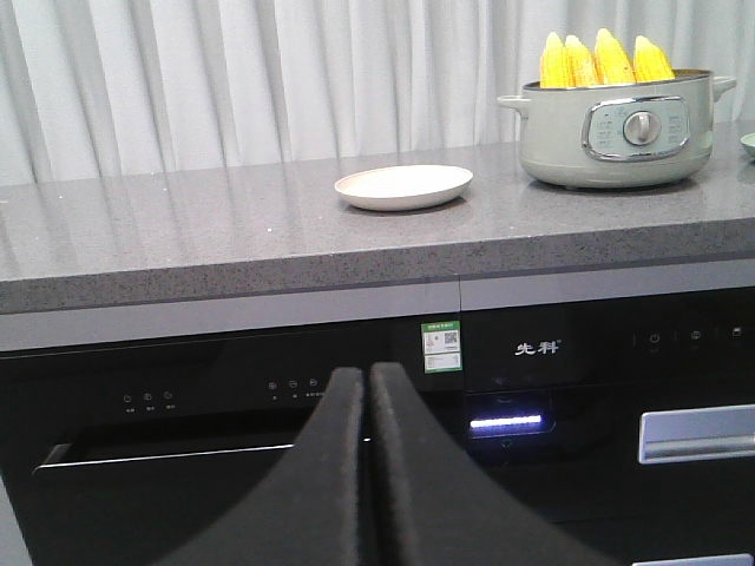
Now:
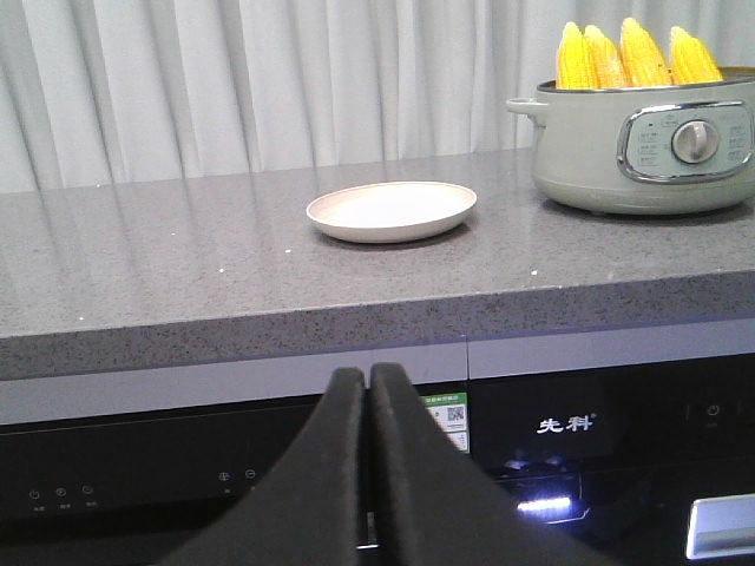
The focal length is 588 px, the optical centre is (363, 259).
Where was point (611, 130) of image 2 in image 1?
[577, 120]
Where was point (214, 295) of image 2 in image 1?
[266, 245]
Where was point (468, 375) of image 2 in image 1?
[460, 307]
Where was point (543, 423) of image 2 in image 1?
[519, 347]
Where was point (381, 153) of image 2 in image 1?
[396, 146]
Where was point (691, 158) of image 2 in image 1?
[638, 141]
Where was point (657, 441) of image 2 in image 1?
[610, 363]
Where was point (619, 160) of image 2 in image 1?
[584, 144]
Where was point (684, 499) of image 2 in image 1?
[635, 413]
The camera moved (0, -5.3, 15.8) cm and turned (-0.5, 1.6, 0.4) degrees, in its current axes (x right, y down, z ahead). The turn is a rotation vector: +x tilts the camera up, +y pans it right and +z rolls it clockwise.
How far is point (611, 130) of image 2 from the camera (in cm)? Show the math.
Match in image 1: (577, 120)
Lens distortion: small
Corrected for the turn = (577, 120) rotated by (0.5, -1.6, -0.4) degrees = (558, 115)
Disparity in x = 558 - 611 = -53 px
Pixels from centre = 558 - 363 = 195 px
Depth = (focal length * move right - pixels from centre * move ahead) / disparity = (588 * 0 - 195 * 15.8) / (-53) = (0 - 3081) / (-53) = -3081 / (-53) = 58.1 cm
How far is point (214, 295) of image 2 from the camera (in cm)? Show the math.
Match in image 1: (266, 245)
Lens distortion: small
Corrected for the turn = (266, 245) rotated by (0.5, -1.6, -0.4) degrees = (249, 241)
Disparity in y = 241 - 295 = -54 px
Pixels from centre = 241 - 259 = -18 px
Depth = (focal length * move down - pixels from centre * move ahead) / disparity = (588 * (-5.3) - (-18) * 15.8) / (-54) = (-3116.4 - (-284.4)) / (-54) = -2832 / (-54) = 52.4 cm
